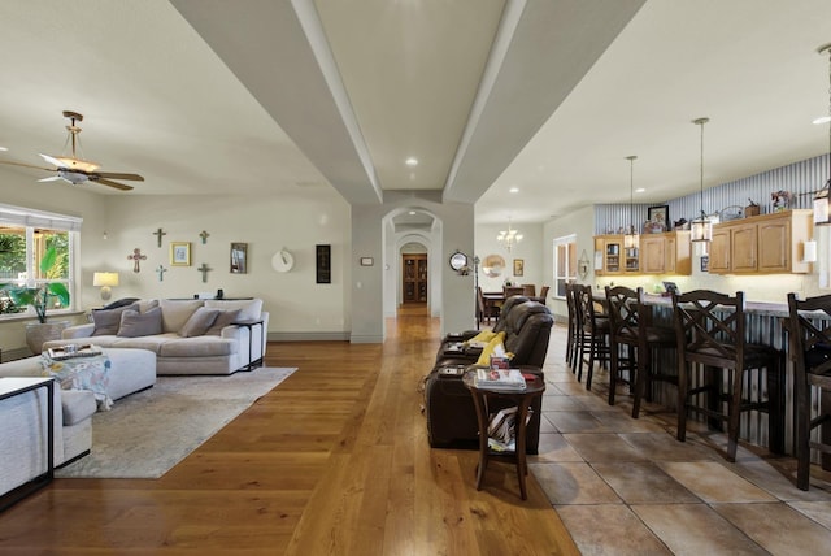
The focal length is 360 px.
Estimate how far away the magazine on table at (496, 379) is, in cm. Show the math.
Edges: (473, 379), (525, 380)
Real size ≈ 30.7 cm
Size in the image = √((525 − 473)² + (380 − 379)²) = 52 px
Depth = focal length × real size ÷ size in the image = 360 × 30.7 ÷ 52 = 212.5 cm
